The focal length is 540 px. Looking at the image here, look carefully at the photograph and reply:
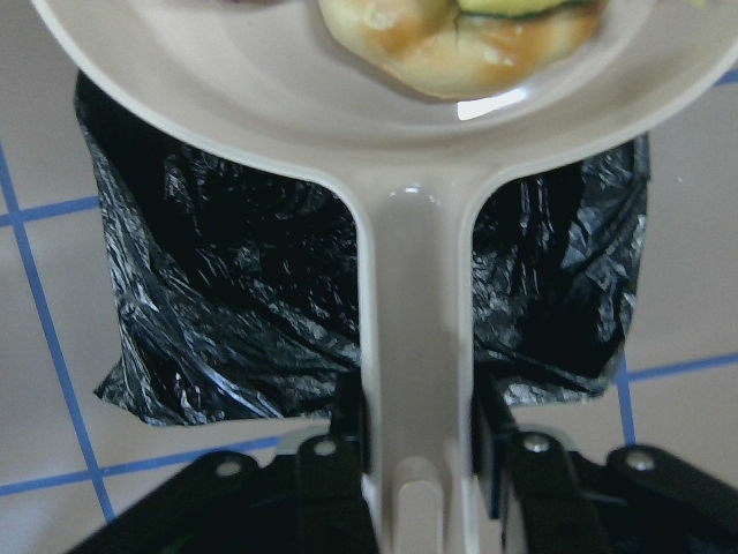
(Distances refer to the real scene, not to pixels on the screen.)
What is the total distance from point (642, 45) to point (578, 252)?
0.188 m

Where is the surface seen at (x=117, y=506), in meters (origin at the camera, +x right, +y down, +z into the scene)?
(-0.238, 0.210, 0.489)

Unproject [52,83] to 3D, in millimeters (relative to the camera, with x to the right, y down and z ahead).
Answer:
(-261, -154, 430)

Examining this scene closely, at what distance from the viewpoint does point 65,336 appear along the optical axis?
46.4 centimetres

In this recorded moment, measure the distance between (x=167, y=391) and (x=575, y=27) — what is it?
0.318 meters

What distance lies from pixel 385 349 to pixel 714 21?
0.447 feet

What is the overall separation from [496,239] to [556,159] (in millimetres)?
246

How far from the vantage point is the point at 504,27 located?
0.186 metres

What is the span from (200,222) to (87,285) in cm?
14.9

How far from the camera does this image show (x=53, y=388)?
0.472 metres

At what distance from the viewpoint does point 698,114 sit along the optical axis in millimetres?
431

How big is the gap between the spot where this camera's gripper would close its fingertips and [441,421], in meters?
0.015

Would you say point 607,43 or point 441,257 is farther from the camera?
point 607,43

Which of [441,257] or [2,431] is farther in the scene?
[2,431]

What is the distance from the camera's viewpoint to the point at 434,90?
0.196 m

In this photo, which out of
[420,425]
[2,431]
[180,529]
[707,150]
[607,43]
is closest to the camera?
[180,529]

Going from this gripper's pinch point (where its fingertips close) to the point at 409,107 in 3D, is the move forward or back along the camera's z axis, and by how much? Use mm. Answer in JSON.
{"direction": "forward", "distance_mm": 42}

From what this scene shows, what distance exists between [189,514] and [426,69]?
16.0 cm

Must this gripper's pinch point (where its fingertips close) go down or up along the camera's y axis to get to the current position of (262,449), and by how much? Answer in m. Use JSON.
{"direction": "down", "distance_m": 0.116}

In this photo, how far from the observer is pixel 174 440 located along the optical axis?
47.9cm

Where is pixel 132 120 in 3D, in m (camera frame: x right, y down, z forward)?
(-0.159, -0.100, 0.347)

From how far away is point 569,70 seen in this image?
0.642ft

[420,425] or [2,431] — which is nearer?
[420,425]

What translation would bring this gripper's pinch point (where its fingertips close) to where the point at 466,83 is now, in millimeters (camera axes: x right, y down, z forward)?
(20, -108, 36)

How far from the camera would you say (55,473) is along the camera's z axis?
1.592 feet

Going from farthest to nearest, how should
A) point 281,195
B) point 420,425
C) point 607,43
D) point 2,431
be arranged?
point 2,431
point 281,195
point 607,43
point 420,425

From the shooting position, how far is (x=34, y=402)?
1.556ft
